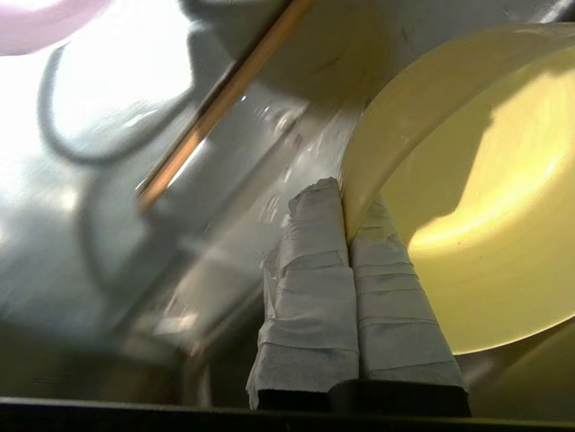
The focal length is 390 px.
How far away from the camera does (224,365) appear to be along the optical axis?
286 millimetres

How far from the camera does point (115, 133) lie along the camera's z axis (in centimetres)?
19.8

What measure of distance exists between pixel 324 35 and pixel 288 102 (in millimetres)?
38

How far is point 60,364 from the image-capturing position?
0.809 feet

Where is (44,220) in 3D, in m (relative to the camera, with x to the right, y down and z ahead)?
(-0.133, 0.002, 0.215)

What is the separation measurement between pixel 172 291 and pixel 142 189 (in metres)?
0.080

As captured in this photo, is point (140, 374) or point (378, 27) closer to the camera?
point (378, 27)

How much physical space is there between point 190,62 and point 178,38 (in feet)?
0.039

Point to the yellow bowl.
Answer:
(517, 191)

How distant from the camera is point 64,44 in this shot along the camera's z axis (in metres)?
0.169

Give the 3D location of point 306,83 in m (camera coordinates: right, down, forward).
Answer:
(0.010, -0.070, 0.204)

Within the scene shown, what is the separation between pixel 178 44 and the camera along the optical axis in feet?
0.590

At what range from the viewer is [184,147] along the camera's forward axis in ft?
0.691

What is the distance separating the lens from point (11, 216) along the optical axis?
208mm

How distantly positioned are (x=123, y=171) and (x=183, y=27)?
82mm

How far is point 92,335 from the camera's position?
260mm

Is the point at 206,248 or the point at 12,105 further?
the point at 206,248
